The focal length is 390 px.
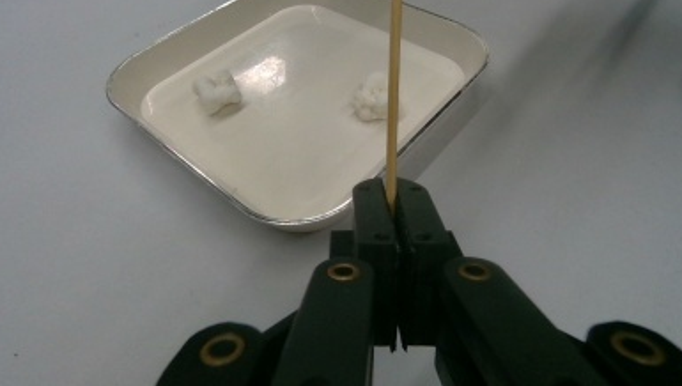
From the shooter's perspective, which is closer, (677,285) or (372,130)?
(677,285)

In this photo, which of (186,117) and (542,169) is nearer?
(542,169)

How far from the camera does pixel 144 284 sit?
14.5cm

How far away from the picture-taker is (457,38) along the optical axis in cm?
20.1

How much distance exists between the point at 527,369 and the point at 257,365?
0.119 feet

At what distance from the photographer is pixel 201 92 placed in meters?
0.185

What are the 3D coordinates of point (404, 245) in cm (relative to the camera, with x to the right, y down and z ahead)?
(1.3, 1.1, 7.9)

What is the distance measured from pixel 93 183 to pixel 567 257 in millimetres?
202

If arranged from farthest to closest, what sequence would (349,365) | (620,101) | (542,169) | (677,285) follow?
(620,101), (542,169), (677,285), (349,365)

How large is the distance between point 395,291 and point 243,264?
0.085 meters

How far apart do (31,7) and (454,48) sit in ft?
0.971

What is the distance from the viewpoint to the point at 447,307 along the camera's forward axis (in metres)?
0.067

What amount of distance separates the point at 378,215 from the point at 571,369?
0.153ft

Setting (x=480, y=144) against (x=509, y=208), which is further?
(x=480, y=144)

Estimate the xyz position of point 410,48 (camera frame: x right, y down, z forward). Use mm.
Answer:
(39, -82, 217)

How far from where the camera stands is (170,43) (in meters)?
0.210

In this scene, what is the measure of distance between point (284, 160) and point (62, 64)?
0.545 ft

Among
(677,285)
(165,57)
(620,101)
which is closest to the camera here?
(677,285)

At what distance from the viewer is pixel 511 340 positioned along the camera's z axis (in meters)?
0.053

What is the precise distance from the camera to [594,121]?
179 mm

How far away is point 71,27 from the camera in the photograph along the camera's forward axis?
0.843 ft

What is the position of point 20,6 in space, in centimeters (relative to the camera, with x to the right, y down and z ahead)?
(-23.0, -13.4, 27.7)

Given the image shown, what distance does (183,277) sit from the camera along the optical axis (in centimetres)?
14.5
